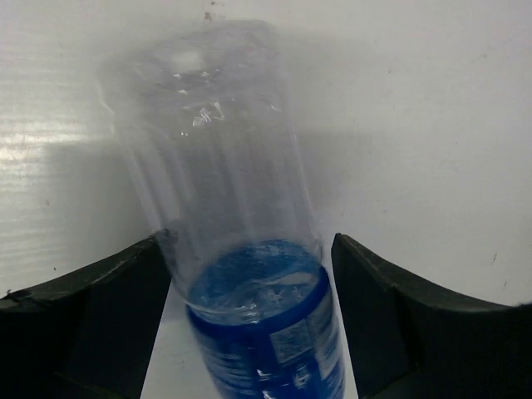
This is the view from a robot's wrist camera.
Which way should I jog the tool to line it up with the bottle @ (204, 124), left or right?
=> left
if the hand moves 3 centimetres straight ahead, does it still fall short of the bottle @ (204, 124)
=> yep
